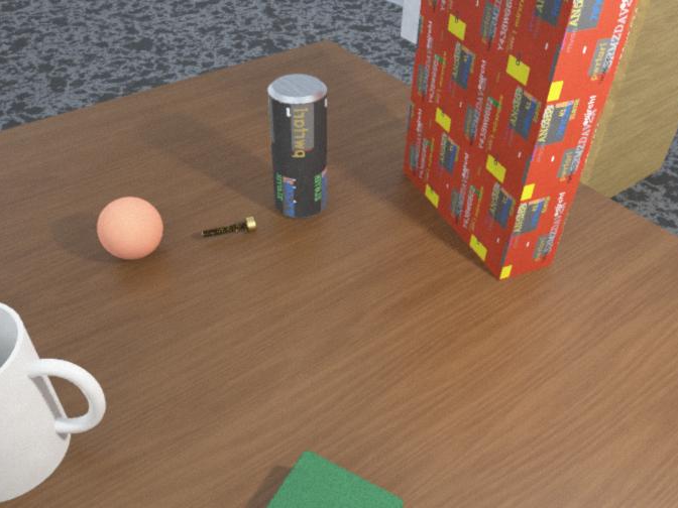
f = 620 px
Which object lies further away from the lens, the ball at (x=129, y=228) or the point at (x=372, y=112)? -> point at (x=372, y=112)
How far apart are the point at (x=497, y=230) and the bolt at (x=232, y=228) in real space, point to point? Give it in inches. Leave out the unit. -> 9.7
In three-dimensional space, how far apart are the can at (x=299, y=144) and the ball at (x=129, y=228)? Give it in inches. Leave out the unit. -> 6.6
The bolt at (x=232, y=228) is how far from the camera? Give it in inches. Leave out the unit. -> 23.5
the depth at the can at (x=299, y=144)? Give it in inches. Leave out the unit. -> 22.2
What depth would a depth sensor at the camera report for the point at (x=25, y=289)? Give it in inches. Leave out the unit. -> 21.4
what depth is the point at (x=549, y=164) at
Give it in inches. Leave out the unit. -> 19.2
